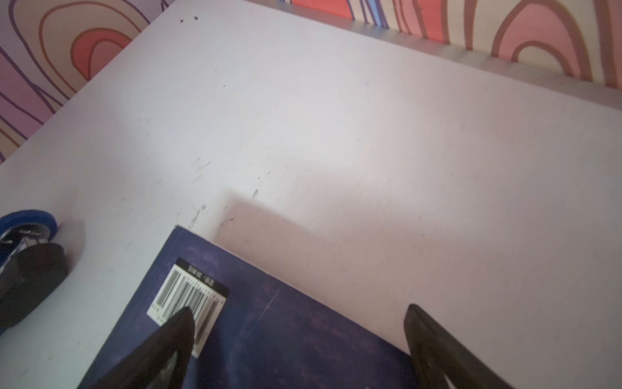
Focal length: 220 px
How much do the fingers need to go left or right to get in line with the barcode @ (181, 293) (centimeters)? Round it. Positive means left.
6

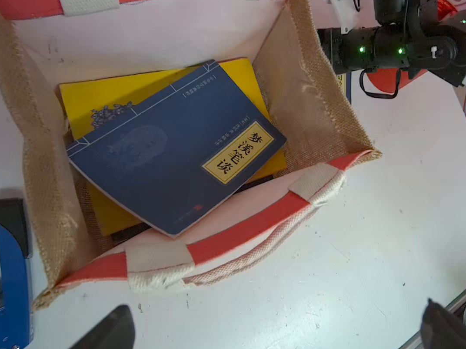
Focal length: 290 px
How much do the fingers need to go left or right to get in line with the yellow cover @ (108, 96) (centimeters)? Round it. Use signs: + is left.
17

